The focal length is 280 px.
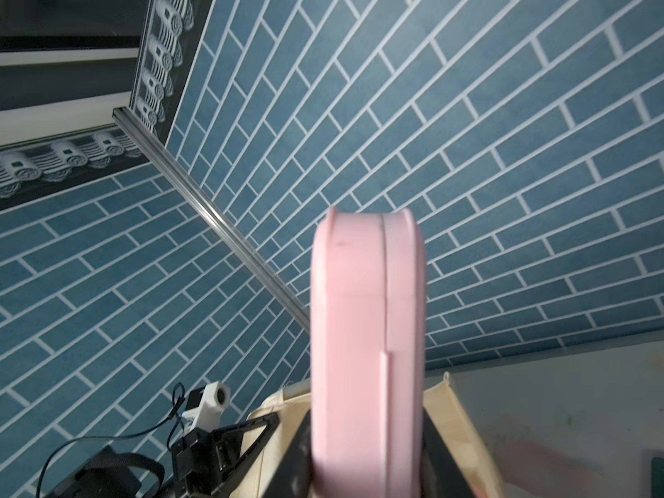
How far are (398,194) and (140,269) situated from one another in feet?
1.915

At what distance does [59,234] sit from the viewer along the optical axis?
1.978 feet

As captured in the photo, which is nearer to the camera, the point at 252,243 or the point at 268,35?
the point at 268,35

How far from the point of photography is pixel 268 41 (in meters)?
0.496

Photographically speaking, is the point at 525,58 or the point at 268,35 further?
the point at 268,35

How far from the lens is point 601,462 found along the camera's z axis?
1.090 feet

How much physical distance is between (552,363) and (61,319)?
91.5 cm

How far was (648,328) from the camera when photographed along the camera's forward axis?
1.360 ft

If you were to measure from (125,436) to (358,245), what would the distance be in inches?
26.37

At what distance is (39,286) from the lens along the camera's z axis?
0.556 metres

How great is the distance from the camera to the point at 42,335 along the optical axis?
531 mm

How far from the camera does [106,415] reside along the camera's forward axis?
53.6 centimetres

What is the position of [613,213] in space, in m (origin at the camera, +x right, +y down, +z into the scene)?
(0.409, -0.048, 0.367)

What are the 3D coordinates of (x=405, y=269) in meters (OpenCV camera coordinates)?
(0.019, 0.005, 0.067)

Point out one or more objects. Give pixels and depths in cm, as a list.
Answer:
- pencil case (367, 323): 6.8 cm

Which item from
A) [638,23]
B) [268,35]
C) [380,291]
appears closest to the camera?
[380,291]

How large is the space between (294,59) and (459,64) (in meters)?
0.269

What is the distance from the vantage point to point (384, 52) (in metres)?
0.422
